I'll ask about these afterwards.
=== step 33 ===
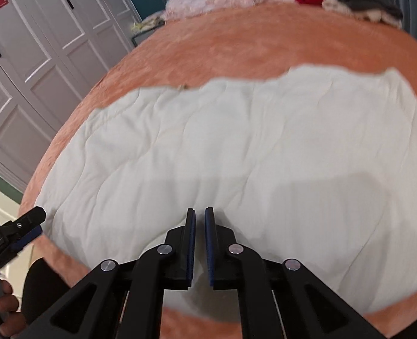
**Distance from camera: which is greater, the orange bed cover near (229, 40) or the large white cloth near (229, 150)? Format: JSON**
{"value": "orange bed cover"}

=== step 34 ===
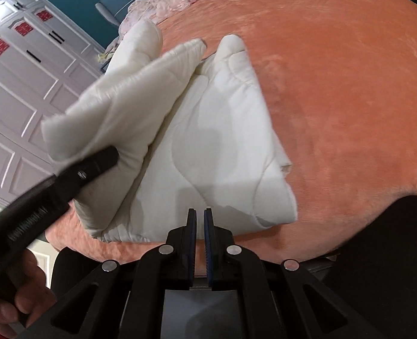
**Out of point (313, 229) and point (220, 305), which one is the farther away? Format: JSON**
{"value": "point (220, 305)"}

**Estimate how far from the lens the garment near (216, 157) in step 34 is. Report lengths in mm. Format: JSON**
{"value_mm": 147}

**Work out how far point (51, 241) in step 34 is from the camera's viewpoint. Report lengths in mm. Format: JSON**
{"value_mm": 416}

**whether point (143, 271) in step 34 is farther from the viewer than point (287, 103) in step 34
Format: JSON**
{"value": false}

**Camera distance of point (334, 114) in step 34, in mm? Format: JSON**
{"value_mm": 166}

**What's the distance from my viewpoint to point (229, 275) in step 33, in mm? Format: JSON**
{"value_mm": 66}

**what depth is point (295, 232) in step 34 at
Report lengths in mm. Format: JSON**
{"value_mm": 151}

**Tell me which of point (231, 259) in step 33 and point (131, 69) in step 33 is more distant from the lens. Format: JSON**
{"value": "point (131, 69) in step 33"}

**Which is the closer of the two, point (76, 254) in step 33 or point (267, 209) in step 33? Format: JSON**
{"value": "point (267, 209) in step 33"}

